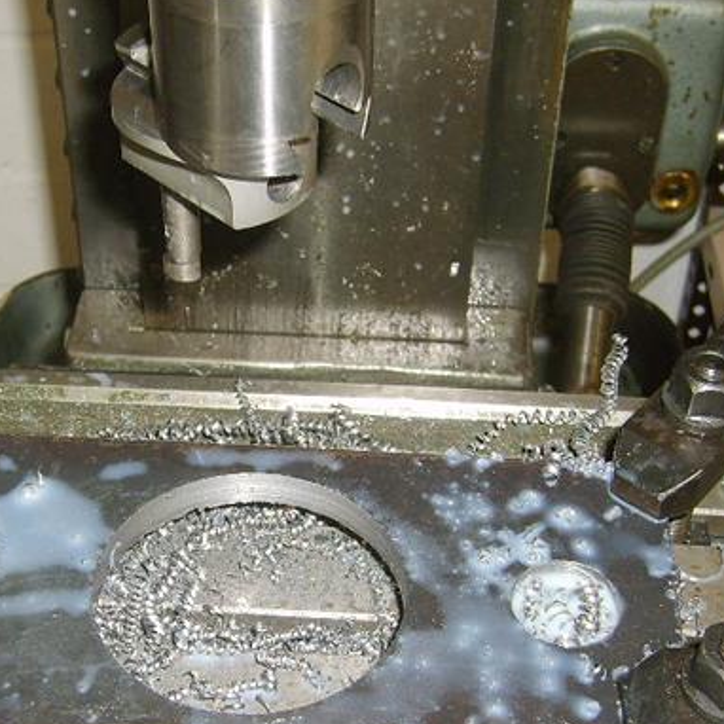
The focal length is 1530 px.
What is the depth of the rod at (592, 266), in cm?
59.1
